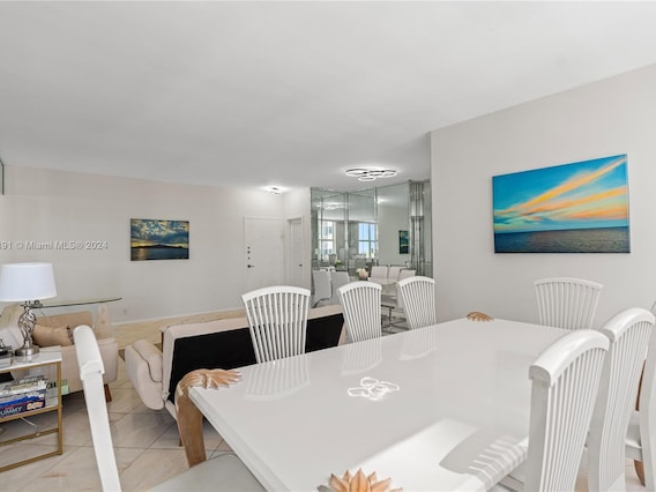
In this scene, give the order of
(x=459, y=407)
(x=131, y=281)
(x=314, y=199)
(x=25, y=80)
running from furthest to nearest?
(x=314, y=199) → (x=131, y=281) → (x=25, y=80) → (x=459, y=407)

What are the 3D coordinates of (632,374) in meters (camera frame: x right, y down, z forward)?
(0.93, 0.39, 1.10)

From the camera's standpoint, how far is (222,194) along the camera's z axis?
739 centimetres

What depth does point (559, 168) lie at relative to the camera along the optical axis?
3015 mm

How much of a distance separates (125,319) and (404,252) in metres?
5.10

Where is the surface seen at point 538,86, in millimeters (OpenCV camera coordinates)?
(1696, -1289, 2902)

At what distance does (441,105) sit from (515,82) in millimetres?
625

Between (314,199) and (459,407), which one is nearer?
(459,407)

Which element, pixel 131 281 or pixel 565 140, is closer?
pixel 565 140

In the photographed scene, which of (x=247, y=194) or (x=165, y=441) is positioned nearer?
(x=165, y=441)

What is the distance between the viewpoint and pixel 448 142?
3.87 metres

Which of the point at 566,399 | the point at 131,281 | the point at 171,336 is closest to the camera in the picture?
the point at 566,399

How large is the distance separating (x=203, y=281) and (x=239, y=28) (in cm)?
571

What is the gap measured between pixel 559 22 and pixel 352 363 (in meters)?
2.24

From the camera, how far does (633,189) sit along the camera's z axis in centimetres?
267

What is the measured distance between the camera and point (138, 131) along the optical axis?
12.7 ft

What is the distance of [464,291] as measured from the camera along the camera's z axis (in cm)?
372

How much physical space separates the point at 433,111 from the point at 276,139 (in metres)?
1.80

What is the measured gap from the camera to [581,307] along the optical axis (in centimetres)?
235

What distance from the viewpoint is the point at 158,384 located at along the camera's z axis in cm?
238

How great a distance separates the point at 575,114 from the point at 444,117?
1098mm

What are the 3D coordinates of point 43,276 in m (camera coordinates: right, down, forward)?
(-1.93, 0.21, 2.45)

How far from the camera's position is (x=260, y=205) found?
26.2ft
